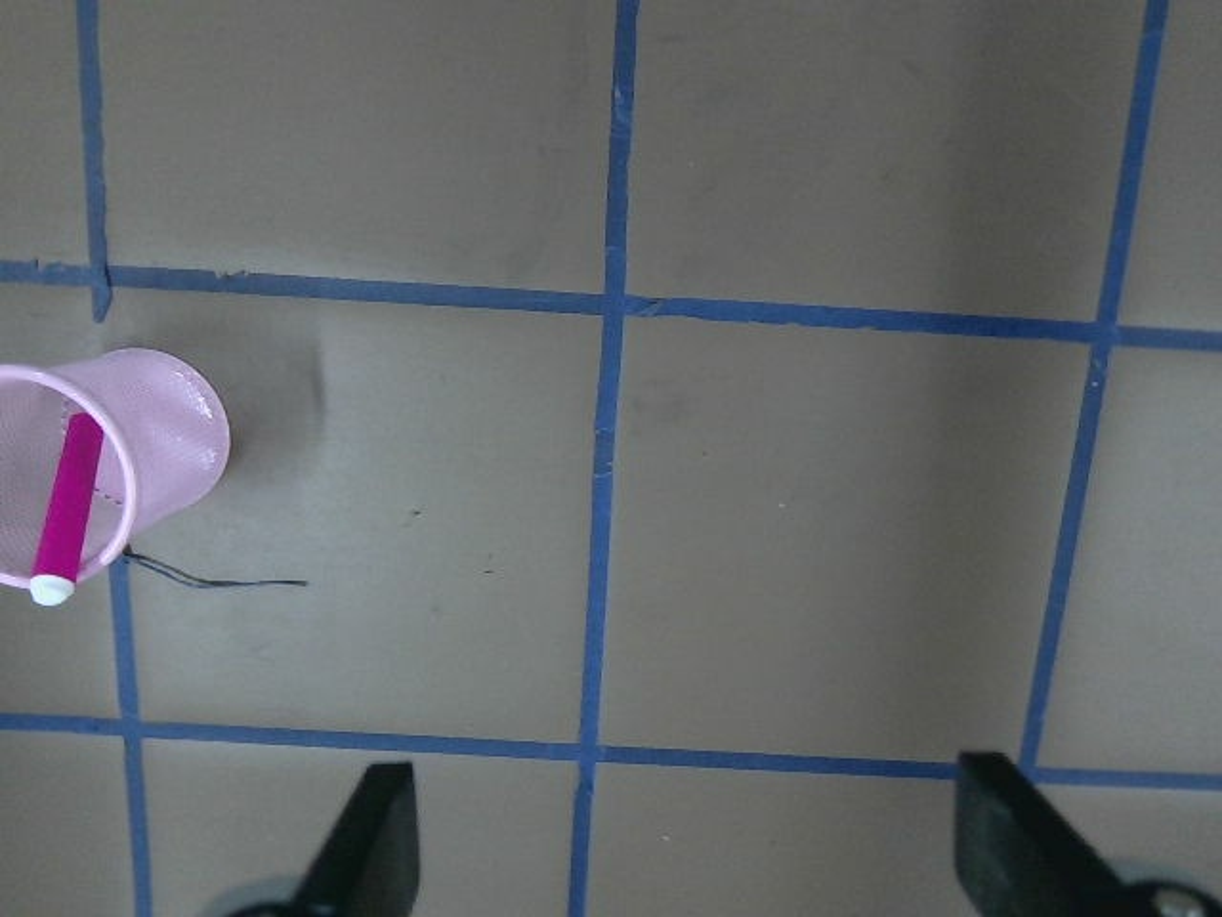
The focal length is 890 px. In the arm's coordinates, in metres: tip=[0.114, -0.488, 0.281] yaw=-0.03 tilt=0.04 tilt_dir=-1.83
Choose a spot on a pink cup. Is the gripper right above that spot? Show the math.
Pink cup: pixel (163, 421)
Where the gripper would land: (645, 485)
Offset right in the image ≈ -0.209 m
Offset up in the image ≈ 0.044 m
Image right, in the arm's axes = (cos(yaw), sin(yaw)) = (cos(-0.03), sin(-0.03)) = (1.000, -0.030)
Image up, in the arm's axes = (-sin(yaw), cos(yaw)) = (0.030, 1.000)
Move = offset right · image right + offset up · image up = -0.209 · (1.000, -0.030) + 0.044 · (0.030, 1.000) = (-0.208, 0.050) m
Target = tip + move = (0.114, -0.488) + (-0.208, 0.050) = (-0.094, -0.438) m
Distance to move = √((-0.208)² + 0.050²) = 0.214 m
Lined up (within 0.02 m)? 0.214 ≥ 0.02, so no
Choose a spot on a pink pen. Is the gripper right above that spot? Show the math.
Pink pen: pixel (58, 564)
Where the gripper would land: (645, 485)
Offset right in the image ≈ -0.231 m
Offset up in the image ≈ -0.007 m
Image right, in the arm's axes = (cos(yaw), sin(yaw)) = (cos(-0.03), sin(-0.03)) = (1.000, -0.030)
Image up, in the arm's axes = (-sin(yaw), cos(yaw)) = (0.030, 1.000)
Move = offset right · image right + offset up · image up = -0.231 · (1.000, -0.030) + (-0.007) · (0.030, 1.000) = (-0.231, 0.000) m
Target = tip + move = (0.114, -0.488) + (-0.231, 0.000) = (-0.117, -0.488) m
Distance to move = √((-0.231)² + 0.000²) = 0.231 m
Lined up (within 0.02 m)? 0.231 ≥ 0.02, so no
